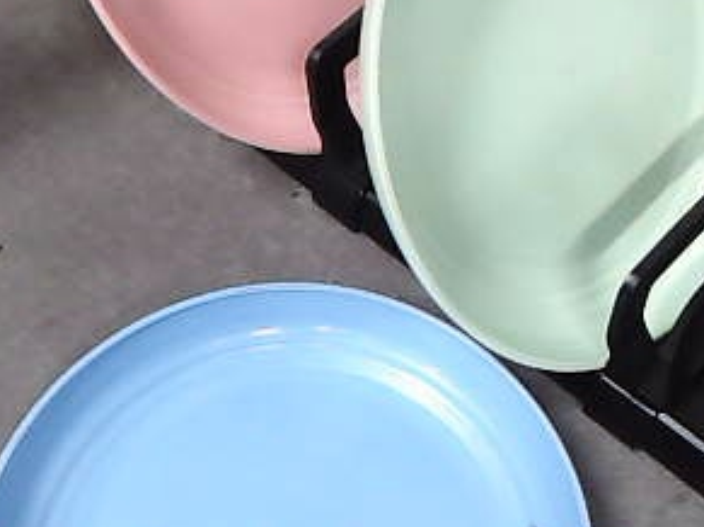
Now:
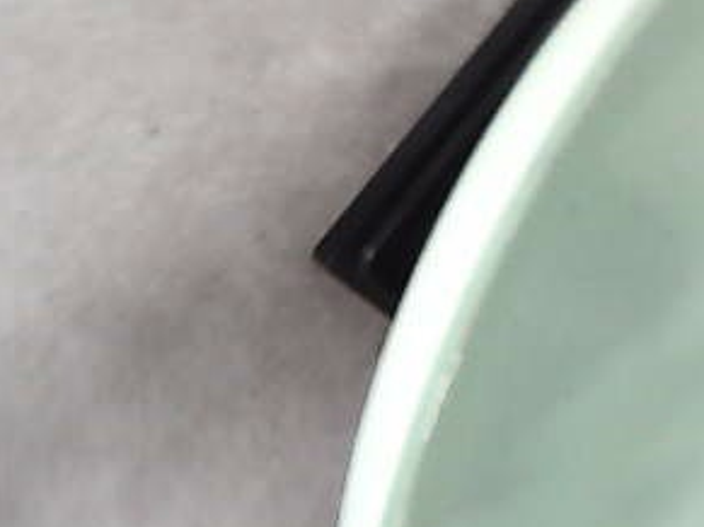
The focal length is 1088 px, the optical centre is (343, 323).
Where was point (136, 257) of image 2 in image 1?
out of view
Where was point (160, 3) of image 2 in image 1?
out of view
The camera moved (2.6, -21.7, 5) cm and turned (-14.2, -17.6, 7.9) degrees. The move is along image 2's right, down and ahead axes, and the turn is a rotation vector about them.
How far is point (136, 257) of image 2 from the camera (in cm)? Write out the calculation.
Match in image 1: out of view, so can't triangulate
Depth by eye: about 44.0 cm
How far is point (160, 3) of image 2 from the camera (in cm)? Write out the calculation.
Match in image 1: out of view, so can't triangulate
Depth by eye: about 46.7 cm
